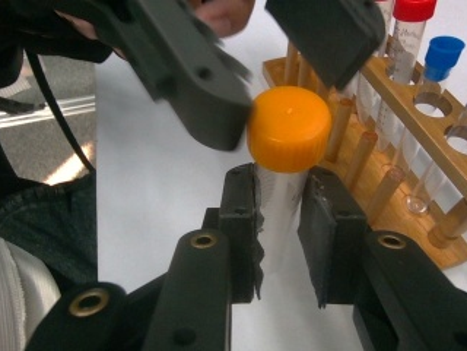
Question: Starting above the orange-capped tube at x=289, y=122, does the gripper need to move left in the image to reach the blue cap at x=447, y=47?
Options: yes | no
Answer: no

Question: Scanning this image right to left, as in Arabic, would you reach the blue cap at x=447, y=47 before or after the centre?
Options: before | after
Answer: before

Question: Were the two exactly the same model, which would appear tinier in this gripper's view, the blue cap at x=447, y=47 or the orange-capped tube?
Options: the orange-capped tube | the blue cap
Answer: the blue cap

Question: If the image is revealed gradually from the bottom up, which of the blue cap at x=447, y=47 or the orange-capped tube appears first?
Options: the blue cap | the orange-capped tube
Answer: the orange-capped tube

Question: With y pointing up, when moving the mouse from the orange-capped tube to the blue cap at x=447, y=47, is the vertical offset positive or negative?
Options: negative | positive
Answer: positive

